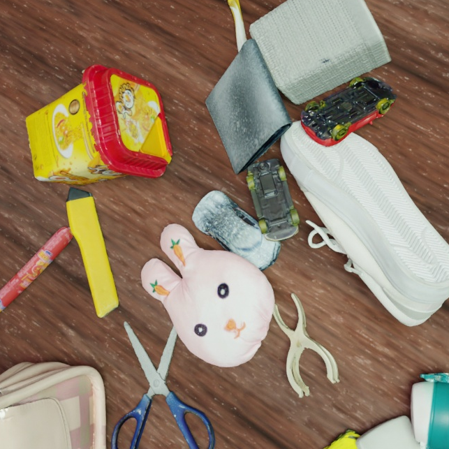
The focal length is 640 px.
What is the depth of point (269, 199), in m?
0.651
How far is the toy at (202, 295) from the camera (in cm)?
67.0
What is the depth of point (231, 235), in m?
0.669
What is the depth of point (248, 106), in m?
0.657
